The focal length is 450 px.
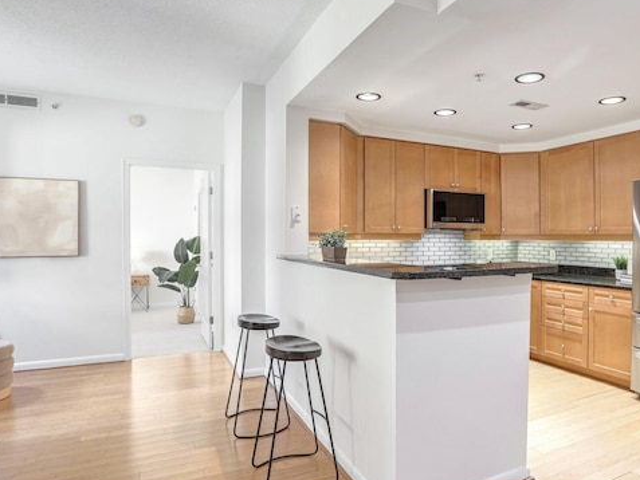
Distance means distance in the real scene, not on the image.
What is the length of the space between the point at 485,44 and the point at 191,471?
2.84 metres

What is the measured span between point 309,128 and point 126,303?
107 inches

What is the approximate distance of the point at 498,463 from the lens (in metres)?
2.23

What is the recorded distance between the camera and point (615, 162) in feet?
13.3

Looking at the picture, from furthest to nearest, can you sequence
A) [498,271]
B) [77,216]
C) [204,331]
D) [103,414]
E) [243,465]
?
1. [204,331]
2. [77,216]
3. [103,414]
4. [243,465]
5. [498,271]

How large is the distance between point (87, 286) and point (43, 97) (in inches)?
73.2

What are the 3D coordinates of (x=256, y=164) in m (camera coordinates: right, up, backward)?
(-0.57, 0.69, -4.21)

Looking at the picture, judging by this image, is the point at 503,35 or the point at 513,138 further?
the point at 513,138

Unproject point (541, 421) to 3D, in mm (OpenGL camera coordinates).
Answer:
(1566, -1285, -3049)

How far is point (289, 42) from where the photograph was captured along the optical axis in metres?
3.26

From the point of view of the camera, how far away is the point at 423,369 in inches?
80.3

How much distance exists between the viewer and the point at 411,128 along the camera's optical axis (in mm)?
4497

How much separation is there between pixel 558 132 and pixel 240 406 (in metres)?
3.96

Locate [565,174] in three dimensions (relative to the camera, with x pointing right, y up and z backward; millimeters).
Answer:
(2607, 690, -4582)

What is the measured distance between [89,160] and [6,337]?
1.84 m

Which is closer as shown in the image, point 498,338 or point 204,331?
point 498,338

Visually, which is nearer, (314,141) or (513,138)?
(314,141)

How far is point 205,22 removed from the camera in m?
2.99

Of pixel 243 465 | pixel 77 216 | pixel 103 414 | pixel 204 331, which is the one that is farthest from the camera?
pixel 204 331

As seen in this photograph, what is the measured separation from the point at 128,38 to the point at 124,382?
283 centimetres

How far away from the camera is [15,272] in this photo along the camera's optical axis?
449 centimetres

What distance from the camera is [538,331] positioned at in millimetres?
4468

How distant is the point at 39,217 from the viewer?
14.8 ft
